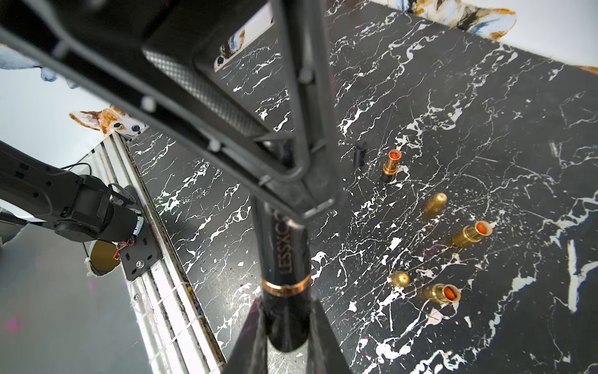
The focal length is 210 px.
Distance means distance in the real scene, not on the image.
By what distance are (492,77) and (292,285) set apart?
20.30 inches

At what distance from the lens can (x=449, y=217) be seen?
0.30 metres

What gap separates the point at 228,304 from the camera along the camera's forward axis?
0.33 metres

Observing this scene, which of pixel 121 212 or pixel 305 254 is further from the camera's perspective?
pixel 121 212

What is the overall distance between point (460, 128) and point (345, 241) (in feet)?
0.86

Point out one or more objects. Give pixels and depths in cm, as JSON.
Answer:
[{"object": "black lipstick", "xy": [285, 255], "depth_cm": 6.9}, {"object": "black cap", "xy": [360, 152], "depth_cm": 33.3}]

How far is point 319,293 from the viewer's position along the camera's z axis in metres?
0.30

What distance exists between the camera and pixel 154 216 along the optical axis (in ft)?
1.42

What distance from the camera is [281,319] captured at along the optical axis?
76 millimetres

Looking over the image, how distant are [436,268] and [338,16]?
1.938 feet

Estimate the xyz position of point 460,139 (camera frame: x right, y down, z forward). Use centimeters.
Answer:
(27.9, -7.6, 34.3)

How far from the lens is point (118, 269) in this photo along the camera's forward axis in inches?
15.62

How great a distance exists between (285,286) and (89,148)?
0.75 metres

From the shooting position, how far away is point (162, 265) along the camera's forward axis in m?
0.38

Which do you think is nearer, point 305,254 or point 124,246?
point 305,254

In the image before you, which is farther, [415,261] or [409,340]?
[415,261]

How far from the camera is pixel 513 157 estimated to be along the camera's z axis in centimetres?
31.3

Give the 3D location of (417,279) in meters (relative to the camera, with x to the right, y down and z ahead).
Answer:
(0.172, 0.113, 0.282)
